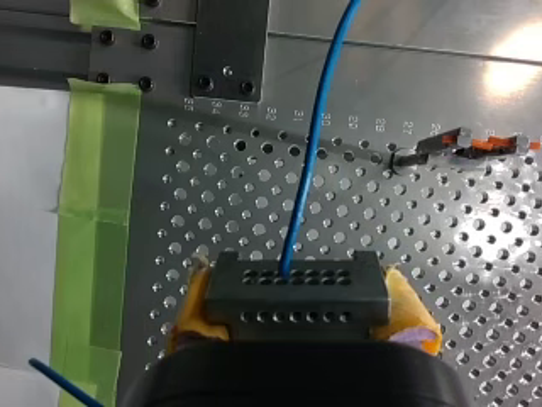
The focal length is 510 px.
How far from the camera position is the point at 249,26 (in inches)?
14.43

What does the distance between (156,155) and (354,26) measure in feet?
0.559

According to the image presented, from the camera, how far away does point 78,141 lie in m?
0.375

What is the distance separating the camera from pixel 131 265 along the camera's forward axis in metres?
0.377

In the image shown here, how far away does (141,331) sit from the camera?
37.8 centimetres

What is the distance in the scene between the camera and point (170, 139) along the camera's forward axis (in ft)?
1.227

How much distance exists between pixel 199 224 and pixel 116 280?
0.241ft

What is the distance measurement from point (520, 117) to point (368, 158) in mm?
115

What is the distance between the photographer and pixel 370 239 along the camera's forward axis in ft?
1.225

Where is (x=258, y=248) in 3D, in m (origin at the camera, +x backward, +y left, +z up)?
(-0.375, 0.009, -0.033)

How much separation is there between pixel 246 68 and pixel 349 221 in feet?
0.435

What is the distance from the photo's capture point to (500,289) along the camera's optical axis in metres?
0.373

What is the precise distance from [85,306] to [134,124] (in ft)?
0.451

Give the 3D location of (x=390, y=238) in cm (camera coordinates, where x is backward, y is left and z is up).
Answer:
(-37.3, -8.8, -2.6)

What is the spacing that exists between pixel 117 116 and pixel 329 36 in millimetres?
163

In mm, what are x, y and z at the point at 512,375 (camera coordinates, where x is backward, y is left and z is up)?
(-375, -181, -129)

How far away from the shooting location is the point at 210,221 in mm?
375

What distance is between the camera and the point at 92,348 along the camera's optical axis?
0.380 meters
